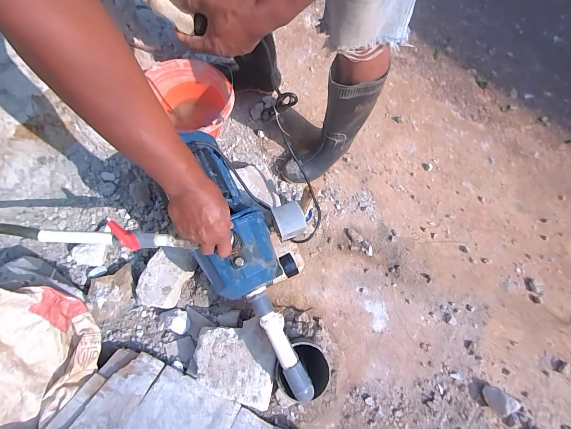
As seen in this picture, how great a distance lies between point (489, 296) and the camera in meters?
0.91

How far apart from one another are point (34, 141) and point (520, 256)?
1514mm

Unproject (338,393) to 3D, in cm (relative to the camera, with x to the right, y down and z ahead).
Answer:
(13.7, 46.2, 73.7)

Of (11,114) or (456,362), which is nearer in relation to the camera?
(11,114)

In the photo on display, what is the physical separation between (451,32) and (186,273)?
131.8 centimetres

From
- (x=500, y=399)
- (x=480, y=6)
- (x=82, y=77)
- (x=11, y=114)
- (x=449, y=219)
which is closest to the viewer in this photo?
(x=82, y=77)

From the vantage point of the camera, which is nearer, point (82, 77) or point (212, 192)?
point (82, 77)

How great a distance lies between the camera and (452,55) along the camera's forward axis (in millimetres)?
1114

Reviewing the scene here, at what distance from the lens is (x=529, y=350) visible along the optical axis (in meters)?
0.87

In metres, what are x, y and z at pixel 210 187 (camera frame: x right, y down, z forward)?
(-0.104, -0.038, 0.394)

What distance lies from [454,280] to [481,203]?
0.29 m

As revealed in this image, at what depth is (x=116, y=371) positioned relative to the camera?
0.67 meters

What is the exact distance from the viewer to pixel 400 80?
3.490 feet

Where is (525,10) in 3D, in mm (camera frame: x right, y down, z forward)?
(1006, -855, 1194)

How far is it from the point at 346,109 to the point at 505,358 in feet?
2.86

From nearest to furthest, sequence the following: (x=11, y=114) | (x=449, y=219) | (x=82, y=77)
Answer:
(x=82, y=77), (x=11, y=114), (x=449, y=219)

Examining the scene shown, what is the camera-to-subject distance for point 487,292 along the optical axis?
91.0cm

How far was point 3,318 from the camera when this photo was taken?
0.59 meters

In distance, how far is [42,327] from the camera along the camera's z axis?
0.63 meters

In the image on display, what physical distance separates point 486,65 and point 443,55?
0.17 metres

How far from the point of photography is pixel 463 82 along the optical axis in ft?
3.58

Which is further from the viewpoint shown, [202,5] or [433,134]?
[433,134]

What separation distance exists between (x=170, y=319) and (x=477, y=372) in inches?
34.87
